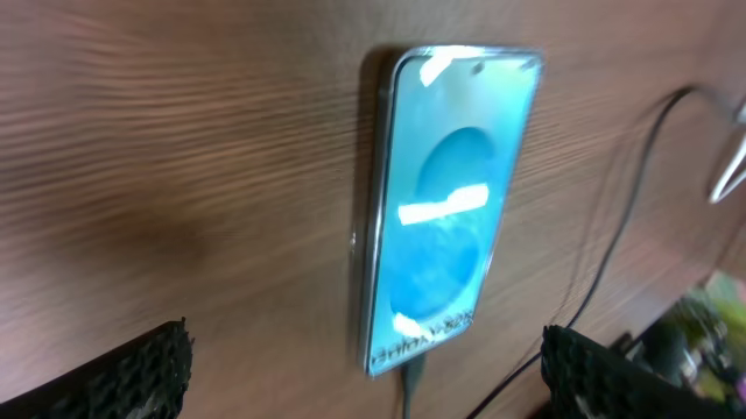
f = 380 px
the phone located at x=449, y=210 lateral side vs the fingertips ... right
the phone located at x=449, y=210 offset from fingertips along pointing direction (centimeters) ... 6.7
